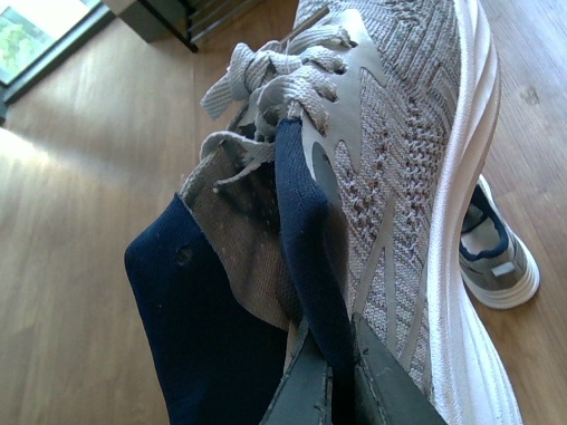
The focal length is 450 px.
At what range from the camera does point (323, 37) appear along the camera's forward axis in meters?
0.144

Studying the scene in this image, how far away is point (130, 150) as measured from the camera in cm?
119.6

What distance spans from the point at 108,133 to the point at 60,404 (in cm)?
73.5

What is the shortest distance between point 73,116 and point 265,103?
1.565 m

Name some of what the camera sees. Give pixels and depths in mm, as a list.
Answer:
- grey sneaker [392,123]: 135 mm

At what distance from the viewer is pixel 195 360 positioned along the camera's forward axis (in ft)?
0.430

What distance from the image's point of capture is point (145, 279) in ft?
0.432

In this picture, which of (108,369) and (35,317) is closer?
(108,369)

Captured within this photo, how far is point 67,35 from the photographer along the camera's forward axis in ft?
5.609

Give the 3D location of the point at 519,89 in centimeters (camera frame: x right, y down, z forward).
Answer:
(34.4, -17.9, 63.6)

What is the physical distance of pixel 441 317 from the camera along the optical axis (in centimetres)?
11.2

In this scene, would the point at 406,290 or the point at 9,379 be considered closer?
the point at 406,290

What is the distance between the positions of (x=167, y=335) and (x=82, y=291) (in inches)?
40.23

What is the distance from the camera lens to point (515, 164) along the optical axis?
1.955ft

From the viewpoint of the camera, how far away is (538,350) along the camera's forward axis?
49.6 cm

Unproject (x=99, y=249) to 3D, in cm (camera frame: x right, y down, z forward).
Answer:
(-43.8, 8.9, 107.5)

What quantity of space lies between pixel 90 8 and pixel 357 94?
1.817 meters

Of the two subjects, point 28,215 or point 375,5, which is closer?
point 375,5
